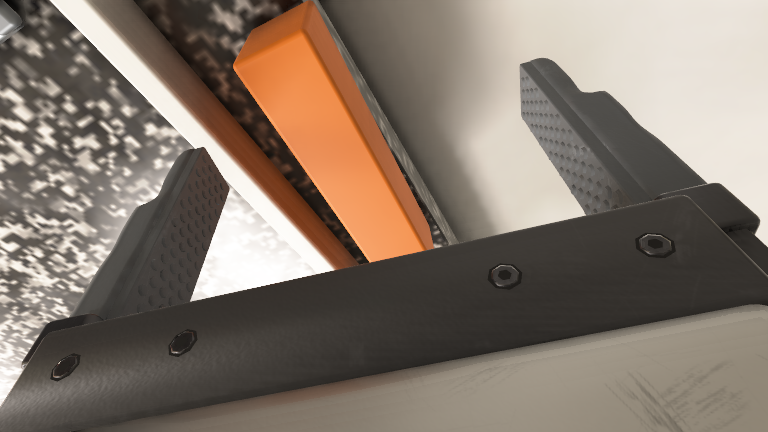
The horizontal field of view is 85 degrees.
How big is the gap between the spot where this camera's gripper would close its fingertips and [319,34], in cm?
4.2

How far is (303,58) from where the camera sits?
14.6 cm

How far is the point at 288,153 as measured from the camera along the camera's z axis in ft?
0.71

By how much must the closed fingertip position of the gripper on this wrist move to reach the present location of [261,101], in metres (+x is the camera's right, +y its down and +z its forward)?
(-0.038, -0.012, 0.006)

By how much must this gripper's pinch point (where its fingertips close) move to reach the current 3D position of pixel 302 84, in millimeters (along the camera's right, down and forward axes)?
(-22, -17, 2)

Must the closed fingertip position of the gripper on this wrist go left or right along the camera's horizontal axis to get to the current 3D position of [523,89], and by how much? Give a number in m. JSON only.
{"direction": "right", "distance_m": 0.054}

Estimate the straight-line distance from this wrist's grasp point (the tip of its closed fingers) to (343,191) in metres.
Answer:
0.04

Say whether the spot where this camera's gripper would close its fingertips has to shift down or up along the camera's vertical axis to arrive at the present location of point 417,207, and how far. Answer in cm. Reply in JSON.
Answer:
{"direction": "down", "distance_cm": 2.6}

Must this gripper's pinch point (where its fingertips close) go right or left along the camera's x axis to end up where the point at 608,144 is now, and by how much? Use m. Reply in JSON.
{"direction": "right", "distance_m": 0.058}

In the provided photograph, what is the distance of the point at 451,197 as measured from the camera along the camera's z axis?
28.8 cm

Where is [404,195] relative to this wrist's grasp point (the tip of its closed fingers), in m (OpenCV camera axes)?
(0.018, 0.020, 0.059)

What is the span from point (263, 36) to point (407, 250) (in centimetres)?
11.5

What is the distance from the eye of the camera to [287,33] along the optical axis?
14.4 cm

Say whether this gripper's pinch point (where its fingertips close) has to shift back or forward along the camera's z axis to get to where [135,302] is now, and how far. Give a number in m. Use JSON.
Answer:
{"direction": "back", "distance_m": 0.050}

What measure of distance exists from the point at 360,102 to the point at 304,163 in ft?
0.13

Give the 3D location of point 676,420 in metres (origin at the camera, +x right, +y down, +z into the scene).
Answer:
(0.029, 0.020, 0.042)

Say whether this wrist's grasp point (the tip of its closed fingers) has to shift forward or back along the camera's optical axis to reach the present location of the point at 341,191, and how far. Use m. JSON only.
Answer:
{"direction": "forward", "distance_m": 0.035}

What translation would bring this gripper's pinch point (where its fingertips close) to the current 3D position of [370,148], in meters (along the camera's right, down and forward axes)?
(0.002, 0.003, 0.023)

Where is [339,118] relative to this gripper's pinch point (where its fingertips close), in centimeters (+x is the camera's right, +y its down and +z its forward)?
(-1.0, -0.7, 1.2)
